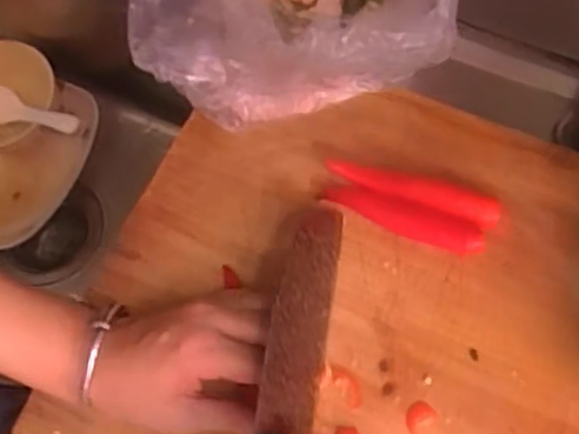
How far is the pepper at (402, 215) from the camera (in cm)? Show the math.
Edge pixels: (323, 191), (481, 247)
Real span ≈ 10.8 cm
Apparent span = √((481 - 323)² + (247 - 191)²) = 168 px
Focal length ≈ 740 px
Distance = focal length · real span / apparent span = 740 · 10.8 / 168 = 47.6 cm
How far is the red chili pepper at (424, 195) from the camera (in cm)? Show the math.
Edge pixels: (329, 159), (500, 219)
Real span ≈ 11.8 cm
Apparent span = √((500 - 329)² + (219 - 159)²) = 181 px
Distance = focal length · real span / apparent span = 740 · 11.8 / 181 = 48.2 cm
